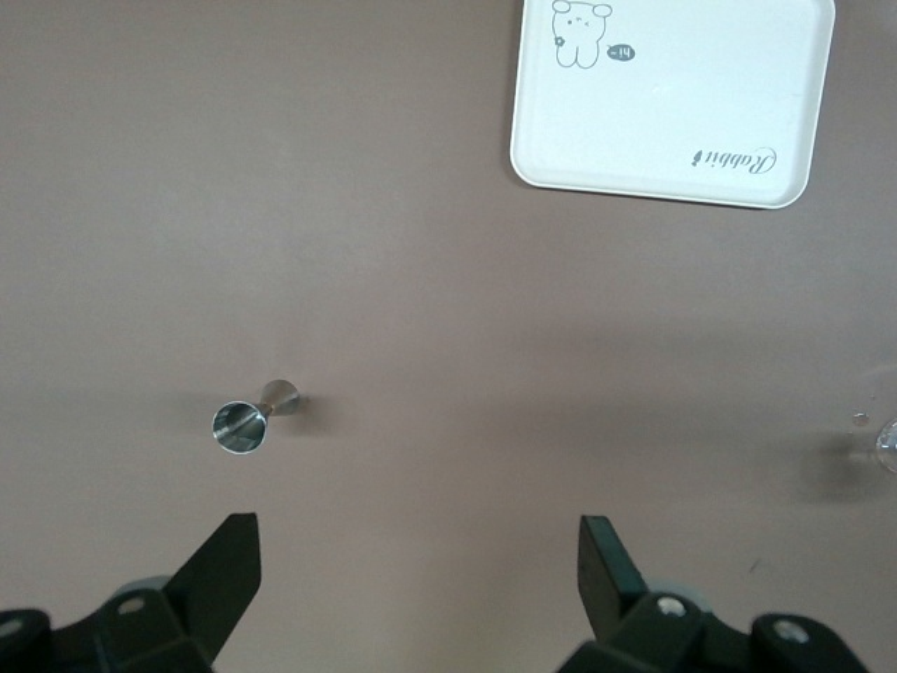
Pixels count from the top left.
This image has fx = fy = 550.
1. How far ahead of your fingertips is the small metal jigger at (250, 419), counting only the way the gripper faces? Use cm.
Close to 32.1 cm.
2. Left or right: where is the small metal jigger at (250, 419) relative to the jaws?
That's left.
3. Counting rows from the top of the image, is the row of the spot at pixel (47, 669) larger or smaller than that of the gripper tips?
The row number is larger for the spot at pixel (47, 669).
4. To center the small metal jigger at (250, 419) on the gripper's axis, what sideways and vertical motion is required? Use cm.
Go 17.3 cm left and 3.6 cm down.
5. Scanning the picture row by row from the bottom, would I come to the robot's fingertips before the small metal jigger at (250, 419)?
Yes.
